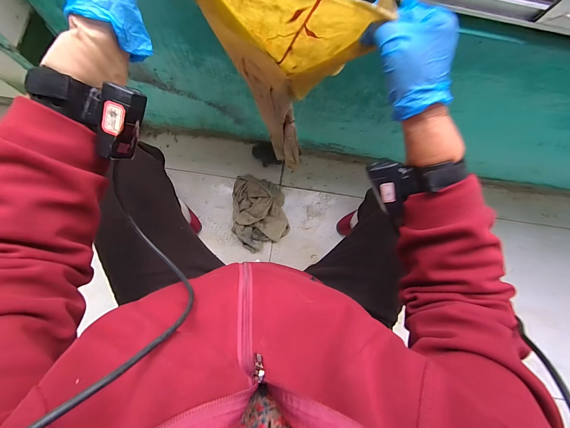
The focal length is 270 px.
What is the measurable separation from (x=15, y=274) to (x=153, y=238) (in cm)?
25.0

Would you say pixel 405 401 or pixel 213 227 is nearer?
pixel 405 401

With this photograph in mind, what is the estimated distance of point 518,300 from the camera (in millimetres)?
1151

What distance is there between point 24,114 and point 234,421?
294mm

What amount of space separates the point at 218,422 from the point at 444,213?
26.8cm

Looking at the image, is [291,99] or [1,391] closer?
[1,391]

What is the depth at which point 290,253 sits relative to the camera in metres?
0.934

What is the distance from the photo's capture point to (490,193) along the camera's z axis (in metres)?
1.090

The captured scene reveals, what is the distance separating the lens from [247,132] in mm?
918

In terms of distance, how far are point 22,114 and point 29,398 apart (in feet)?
0.733

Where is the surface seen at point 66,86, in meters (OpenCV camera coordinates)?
(-0.187, -0.109, 0.231)

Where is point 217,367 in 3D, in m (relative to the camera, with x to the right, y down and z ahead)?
(-0.048, 0.108, 0.191)

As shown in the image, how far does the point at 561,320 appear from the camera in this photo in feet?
3.432

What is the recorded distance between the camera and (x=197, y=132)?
38.58 inches

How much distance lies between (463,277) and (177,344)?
282mm

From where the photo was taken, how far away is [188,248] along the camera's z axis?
0.512m

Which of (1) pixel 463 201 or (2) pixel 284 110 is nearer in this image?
(1) pixel 463 201

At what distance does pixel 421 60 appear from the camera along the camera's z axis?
0.822 ft

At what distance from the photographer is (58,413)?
0.133m

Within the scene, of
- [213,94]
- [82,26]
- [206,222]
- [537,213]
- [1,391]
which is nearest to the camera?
[1,391]

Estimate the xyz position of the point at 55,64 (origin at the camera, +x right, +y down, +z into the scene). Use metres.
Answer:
(-0.203, -0.132, 0.239)

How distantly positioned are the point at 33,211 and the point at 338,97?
622 millimetres

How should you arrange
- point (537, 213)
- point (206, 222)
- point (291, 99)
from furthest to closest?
1. point (537, 213)
2. point (206, 222)
3. point (291, 99)
